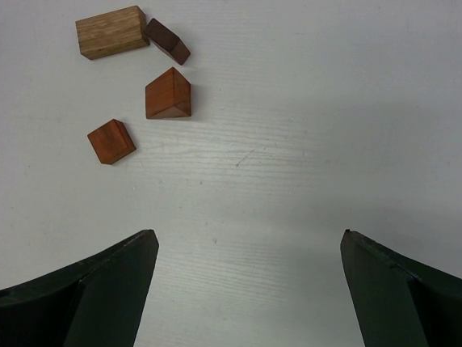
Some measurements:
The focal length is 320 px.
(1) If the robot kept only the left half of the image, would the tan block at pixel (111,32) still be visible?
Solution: yes
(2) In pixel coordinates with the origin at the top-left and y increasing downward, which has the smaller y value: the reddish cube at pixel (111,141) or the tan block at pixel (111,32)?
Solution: the tan block
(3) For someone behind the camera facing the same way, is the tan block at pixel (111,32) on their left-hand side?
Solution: yes
